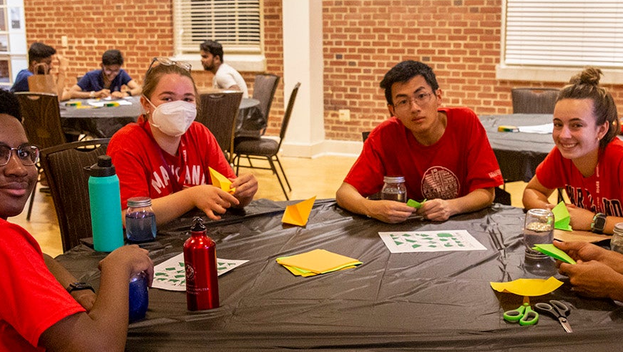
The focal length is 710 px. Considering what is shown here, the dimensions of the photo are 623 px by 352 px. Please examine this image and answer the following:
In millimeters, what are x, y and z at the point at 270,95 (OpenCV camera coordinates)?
(-359, -717, 6447)

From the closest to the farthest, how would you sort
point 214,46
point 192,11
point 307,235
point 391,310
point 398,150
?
point 391,310
point 307,235
point 398,150
point 214,46
point 192,11

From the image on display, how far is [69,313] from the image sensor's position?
49.0 inches

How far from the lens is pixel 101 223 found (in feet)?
6.46

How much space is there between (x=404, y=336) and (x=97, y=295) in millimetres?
602

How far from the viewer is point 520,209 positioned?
253cm

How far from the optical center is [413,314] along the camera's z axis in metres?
1.54

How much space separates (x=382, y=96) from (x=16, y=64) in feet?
18.8

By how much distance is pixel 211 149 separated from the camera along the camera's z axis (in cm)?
273

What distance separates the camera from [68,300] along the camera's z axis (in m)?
1.27

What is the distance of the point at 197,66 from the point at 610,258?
735 centimetres

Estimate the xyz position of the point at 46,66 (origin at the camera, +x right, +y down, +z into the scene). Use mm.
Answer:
(-2407, -997, 6742)

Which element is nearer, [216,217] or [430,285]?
[430,285]

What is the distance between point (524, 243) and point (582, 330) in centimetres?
65

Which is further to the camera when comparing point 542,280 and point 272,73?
point 272,73

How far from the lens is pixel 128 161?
2.41m

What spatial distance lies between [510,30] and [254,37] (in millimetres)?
2912

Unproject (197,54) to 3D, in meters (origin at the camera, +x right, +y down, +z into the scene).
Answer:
(-1.34, -1.44, 8.67)

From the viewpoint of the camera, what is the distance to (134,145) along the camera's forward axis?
2463 mm

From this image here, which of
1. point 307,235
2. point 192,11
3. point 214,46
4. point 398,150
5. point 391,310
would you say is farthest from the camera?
point 192,11

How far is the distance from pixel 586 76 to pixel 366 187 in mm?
900

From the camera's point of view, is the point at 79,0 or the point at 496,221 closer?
the point at 496,221

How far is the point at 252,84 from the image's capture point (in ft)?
27.9
